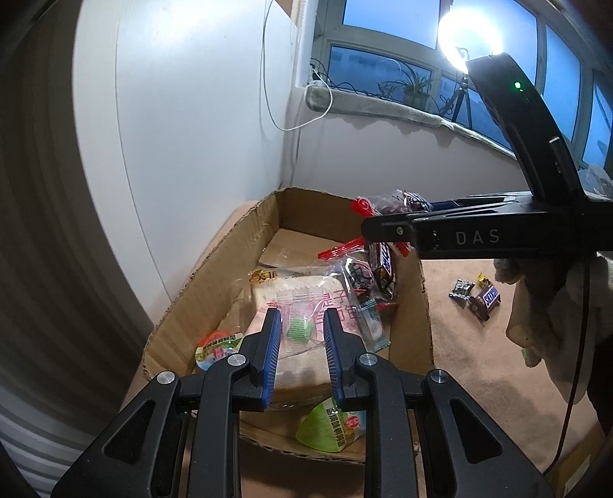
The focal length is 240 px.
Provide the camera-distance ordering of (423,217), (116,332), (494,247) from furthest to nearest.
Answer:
(116,332), (423,217), (494,247)

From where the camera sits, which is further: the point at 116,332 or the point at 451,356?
the point at 116,332

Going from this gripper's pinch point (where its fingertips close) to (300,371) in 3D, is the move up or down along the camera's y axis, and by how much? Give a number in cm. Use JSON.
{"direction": "down", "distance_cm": 4.0}

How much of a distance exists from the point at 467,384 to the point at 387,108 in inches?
27.41

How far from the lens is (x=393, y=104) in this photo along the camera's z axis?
0.56 meters

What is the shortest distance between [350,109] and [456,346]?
0.65 meters

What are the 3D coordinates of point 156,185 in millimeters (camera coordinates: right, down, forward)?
(-125, -60, 169)

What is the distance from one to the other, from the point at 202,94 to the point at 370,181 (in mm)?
632

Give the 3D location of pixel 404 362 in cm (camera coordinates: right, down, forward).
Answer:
(7.9, 8.3, 15.8)

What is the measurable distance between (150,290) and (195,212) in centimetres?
11.1

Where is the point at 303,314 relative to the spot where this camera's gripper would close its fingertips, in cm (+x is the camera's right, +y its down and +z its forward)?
(0.1, 0.9, 3.9)

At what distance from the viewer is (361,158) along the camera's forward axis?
68.2cm

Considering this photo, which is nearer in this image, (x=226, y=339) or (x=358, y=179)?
(x=226, y=339)

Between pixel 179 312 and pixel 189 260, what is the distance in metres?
0.12

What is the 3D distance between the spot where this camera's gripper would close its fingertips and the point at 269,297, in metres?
0.06

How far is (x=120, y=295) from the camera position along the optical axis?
0.516 feet

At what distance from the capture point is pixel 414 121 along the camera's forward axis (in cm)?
57.0

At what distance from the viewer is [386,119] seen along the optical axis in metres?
0.59

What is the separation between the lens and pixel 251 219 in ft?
0.78

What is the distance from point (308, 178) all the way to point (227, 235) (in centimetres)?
61.1

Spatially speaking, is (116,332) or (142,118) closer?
(142,118)

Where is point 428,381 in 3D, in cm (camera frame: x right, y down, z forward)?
(4.3, 4.3, 6.4)

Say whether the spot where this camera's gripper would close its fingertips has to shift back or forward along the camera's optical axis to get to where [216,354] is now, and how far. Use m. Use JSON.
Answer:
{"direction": "forward", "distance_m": 0.020}

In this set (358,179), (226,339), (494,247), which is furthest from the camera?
(358,179)

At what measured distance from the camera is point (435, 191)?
27.55 inches

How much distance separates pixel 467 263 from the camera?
1.025ft

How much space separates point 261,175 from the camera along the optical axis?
0.50 meters
